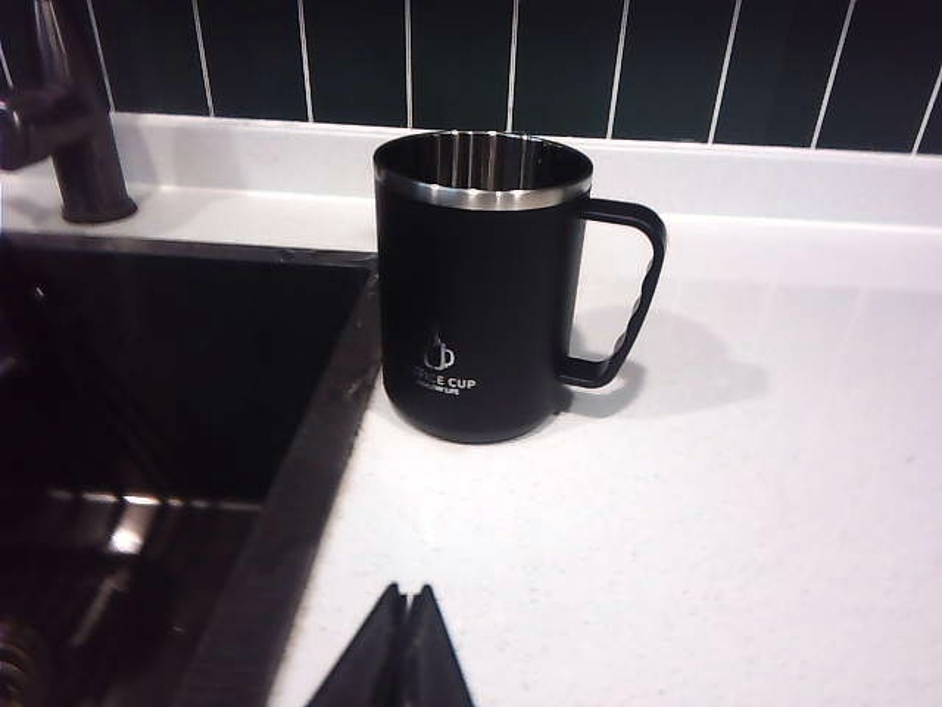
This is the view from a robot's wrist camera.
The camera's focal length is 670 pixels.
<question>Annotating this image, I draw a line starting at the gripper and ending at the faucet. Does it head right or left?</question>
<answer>left</answer>
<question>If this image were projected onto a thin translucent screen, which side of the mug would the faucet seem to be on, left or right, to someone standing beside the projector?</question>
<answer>left</answer>
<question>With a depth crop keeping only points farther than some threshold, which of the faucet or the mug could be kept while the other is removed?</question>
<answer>the faucet</answer>
